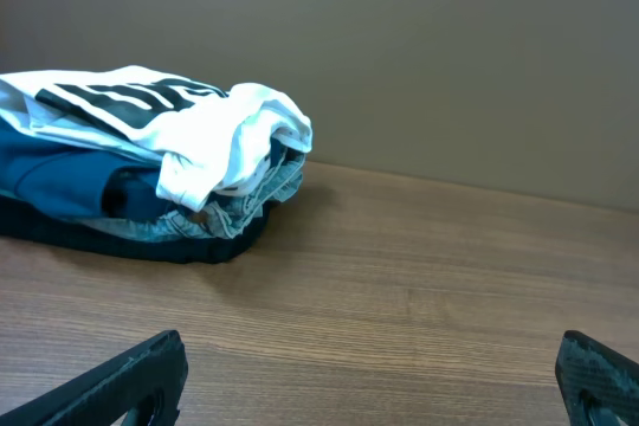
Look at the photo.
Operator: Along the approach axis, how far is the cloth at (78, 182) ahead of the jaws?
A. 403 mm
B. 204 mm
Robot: B
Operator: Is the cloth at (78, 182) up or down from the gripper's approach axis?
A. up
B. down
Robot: B
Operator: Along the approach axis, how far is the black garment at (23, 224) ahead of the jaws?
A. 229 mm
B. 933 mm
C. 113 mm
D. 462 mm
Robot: A
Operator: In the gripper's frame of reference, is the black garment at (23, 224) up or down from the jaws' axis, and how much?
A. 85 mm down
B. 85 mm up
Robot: A
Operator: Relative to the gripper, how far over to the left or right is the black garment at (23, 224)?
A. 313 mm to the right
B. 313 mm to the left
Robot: B
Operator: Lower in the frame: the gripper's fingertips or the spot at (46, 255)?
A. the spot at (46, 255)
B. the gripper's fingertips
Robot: B
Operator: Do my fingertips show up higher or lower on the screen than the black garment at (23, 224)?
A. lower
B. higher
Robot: A
